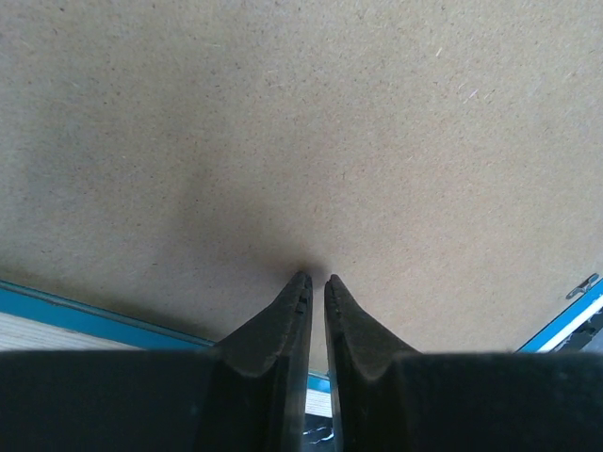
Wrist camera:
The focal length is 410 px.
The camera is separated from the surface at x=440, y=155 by 13.7 cm.
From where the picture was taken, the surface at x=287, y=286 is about 12.6 cm away.
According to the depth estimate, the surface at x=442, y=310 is 19.7 cm from the camera.
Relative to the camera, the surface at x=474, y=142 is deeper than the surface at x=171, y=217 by 2.2 cm.
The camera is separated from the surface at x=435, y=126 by 12.9 cm.
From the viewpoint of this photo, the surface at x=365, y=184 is 13.3 cm away.
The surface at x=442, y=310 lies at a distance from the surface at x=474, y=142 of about 9.2 cm.
